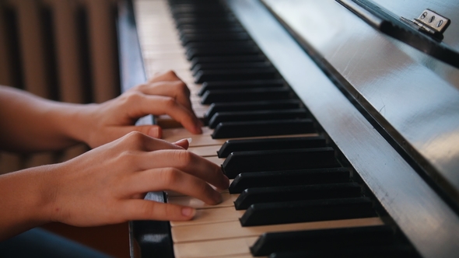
Quick question, how long is the white piano key at column 257, row 230? Roughly is fine. Reply in plain English.
Answer: 141 mm.
Next: overall length of the black piano key at column 306, row 211. Roughly is fine. Reply in plain English.
Answer: I'd say 91 mm.
How far does the white piano key at column 257, row 230 lie from the point of view of this shot? Roughly is fine. Reply in plain English.
Answer: It's about 495 mm away.
In this picture, how far from the camera is the black piano key at column 306, row 211? Roughly is fine. Reply in plain English.
Answer: Roughly 504 mm.
